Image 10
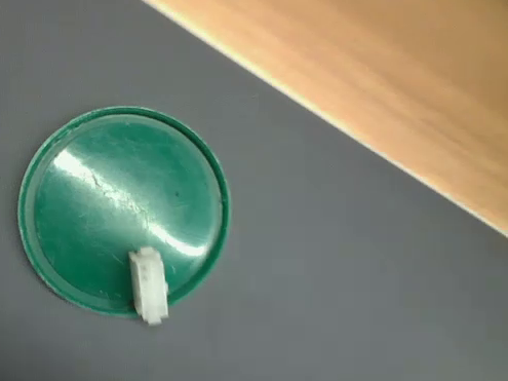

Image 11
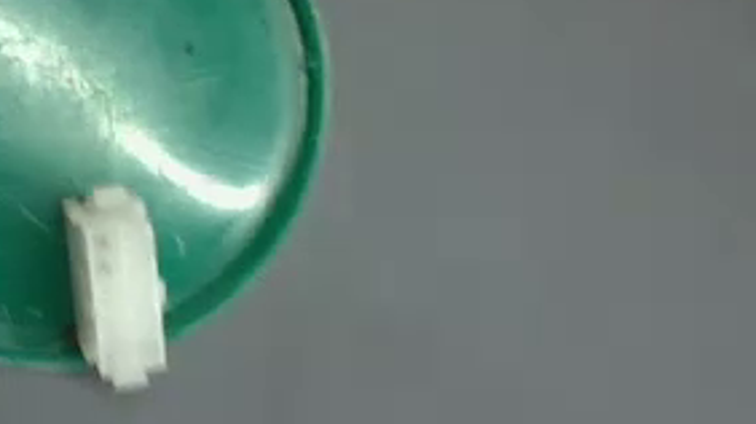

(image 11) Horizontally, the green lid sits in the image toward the left.
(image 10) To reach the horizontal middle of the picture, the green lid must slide right.
